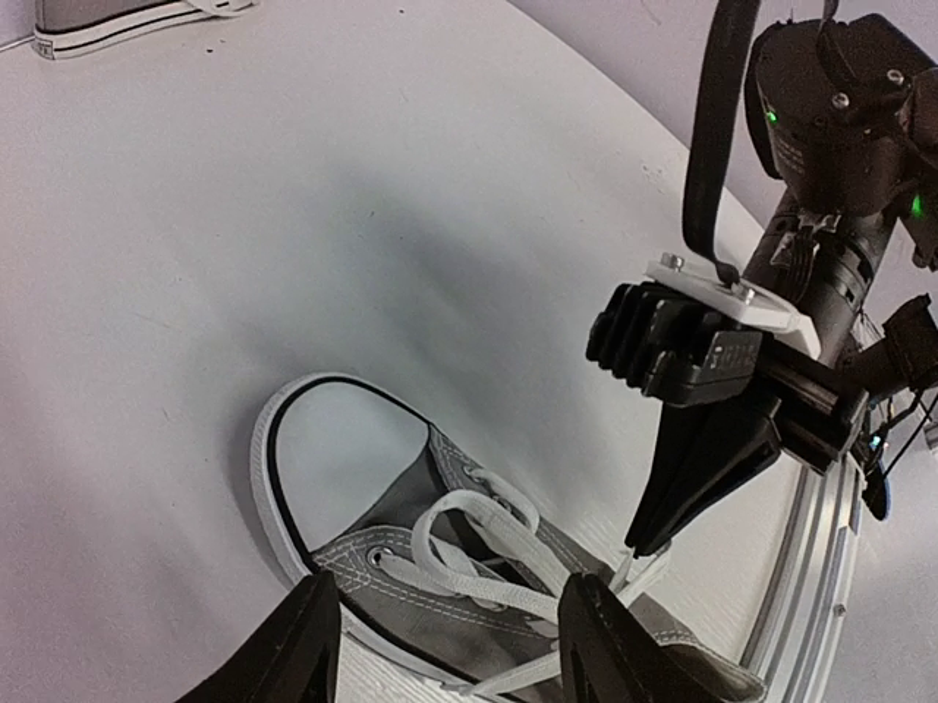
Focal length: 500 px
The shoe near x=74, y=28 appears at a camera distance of 252 millimetres.
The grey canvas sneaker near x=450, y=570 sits 75 millimetres from the gripper's fingertips.
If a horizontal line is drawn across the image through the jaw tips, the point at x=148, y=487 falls above it.
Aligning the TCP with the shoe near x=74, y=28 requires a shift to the left.
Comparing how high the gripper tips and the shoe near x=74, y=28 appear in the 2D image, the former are lower.
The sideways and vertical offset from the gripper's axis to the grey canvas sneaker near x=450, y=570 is 2 millimetres to the left and 55 millimetres down.
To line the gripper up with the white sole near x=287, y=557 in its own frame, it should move 63 millimetres to the left and 57 millimetres down.
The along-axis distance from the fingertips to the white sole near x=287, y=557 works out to 54 millimetres.
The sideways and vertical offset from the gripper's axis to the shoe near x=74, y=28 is 296 millimetres to the left and 197 millimetres up.
